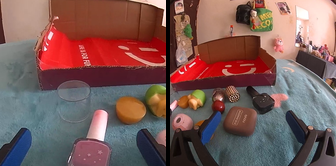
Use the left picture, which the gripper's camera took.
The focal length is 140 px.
Now determine: the pink nail polish bottle at (89, 155) or pixel (58, 33), which is farther from the camera?
That's pixel (58, 33).

How far is pixel (31, 22) located from the pink nail polish bottle at (89, 155)?
Straight line: 1352mm.

More than 60mm between the camera and pixel (105, 121)? (Y/N)
Y

In this picture, how far from the camera is pixel (31, 22)?
I'd say 1167mm.

For this image, determine the depth of pixel (90, 42).
I'd estimate 378mm.

Range to pixel (21, 23)?
I'd estimate 1164mm.

What's the camera's distance to pixel (63, 46)?
I'd estimate 309mm.

